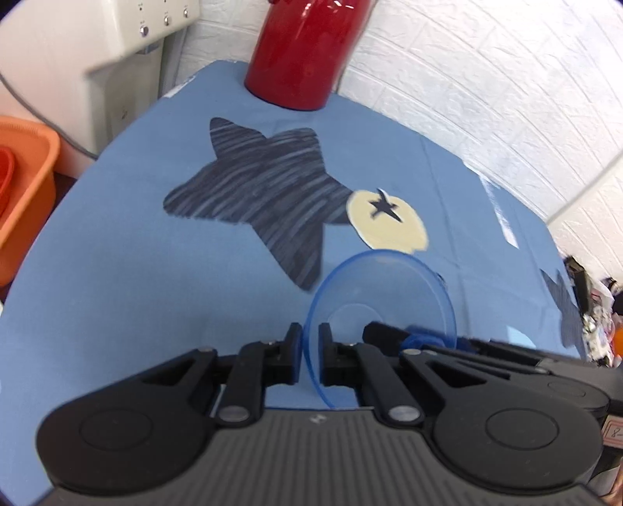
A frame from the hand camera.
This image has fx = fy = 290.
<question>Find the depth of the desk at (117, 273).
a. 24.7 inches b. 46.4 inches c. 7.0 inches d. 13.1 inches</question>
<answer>c. 7.0 inches</answer>
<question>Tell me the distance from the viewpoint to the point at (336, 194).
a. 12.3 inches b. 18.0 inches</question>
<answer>a. 12.3 inches</answer>
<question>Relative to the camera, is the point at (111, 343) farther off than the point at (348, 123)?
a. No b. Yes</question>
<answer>a. No</answer>
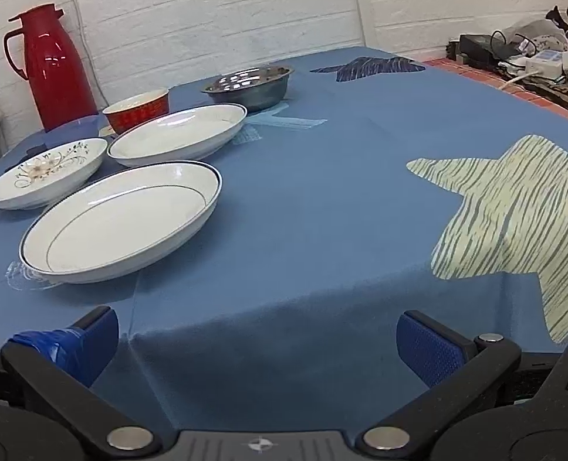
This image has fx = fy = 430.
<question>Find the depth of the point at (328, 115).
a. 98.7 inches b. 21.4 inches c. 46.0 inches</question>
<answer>b. 21.4 inches</answer>
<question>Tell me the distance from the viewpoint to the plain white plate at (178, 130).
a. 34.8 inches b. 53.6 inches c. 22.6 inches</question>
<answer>c. 22.6 inches</answer>
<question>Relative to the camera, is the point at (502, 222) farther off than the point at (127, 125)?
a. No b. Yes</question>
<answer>a. No</answer>
